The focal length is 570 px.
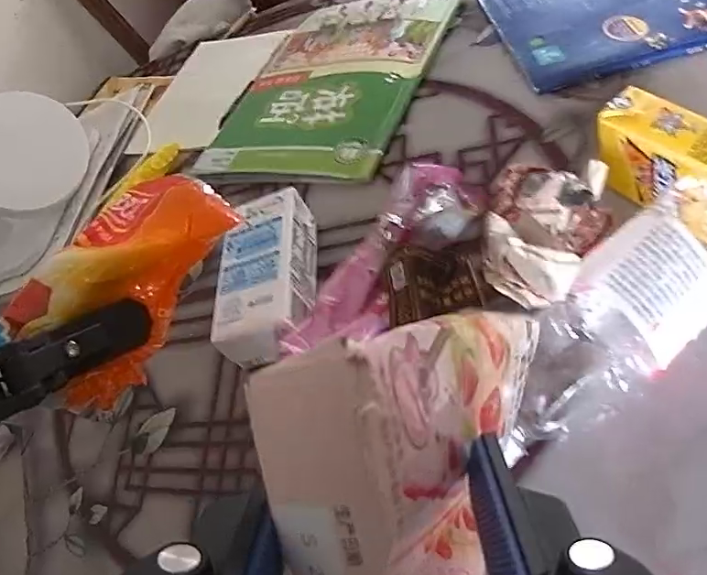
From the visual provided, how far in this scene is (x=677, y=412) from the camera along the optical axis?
0.752ft

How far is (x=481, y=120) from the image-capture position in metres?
0.391

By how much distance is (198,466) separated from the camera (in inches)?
12.82

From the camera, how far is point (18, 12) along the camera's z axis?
662 millimetres

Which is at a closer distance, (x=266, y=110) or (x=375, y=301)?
(x=375, y=301)

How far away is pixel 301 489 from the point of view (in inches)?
3.93

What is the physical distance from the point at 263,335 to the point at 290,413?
21.6 cm

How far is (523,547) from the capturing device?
0.078 m

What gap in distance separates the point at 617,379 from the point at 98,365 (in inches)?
8.51

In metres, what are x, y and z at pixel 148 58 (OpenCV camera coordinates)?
(-0.347, -0.386, 0.851)

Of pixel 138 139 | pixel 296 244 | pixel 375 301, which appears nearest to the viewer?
pixel 375 301

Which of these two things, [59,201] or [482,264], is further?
[59,201]

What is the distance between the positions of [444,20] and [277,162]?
208mm

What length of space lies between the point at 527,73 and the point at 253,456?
327 millimetres

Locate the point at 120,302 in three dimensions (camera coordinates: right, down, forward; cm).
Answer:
(-8.4, 0.5, 19.0)

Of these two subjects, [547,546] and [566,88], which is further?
[566,88]

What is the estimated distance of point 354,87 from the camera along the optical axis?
0.457m

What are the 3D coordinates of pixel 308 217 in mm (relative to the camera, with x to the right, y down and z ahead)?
(-31, -48, 383)

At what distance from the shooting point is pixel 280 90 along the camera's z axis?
49.9 cm

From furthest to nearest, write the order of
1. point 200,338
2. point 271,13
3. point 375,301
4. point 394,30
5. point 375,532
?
point 271,13
point 394,30
point 200,338
point 375,301
point 375,532

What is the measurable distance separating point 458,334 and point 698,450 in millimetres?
174

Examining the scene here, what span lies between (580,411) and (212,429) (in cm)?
21.6

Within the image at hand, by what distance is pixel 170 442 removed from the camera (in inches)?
13.54
